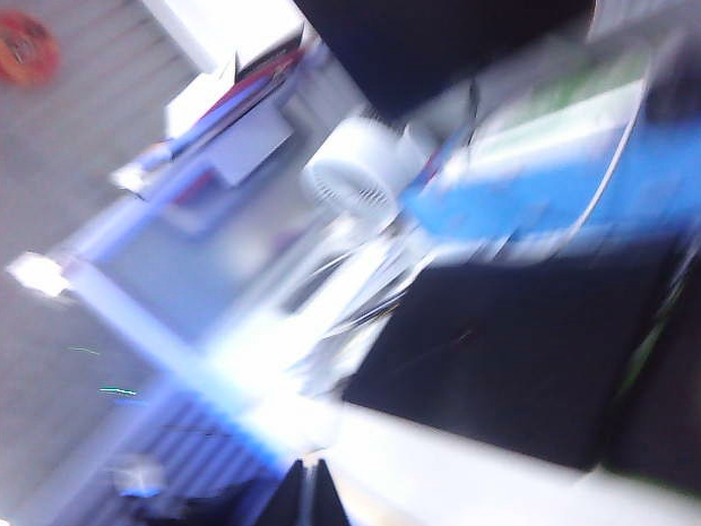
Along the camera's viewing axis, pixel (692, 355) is 391 mm out.
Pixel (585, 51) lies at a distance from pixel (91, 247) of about 1033 mm.
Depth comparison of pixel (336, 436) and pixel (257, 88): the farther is pixel (257, 88).
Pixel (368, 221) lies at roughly 1011 mm from the camera.
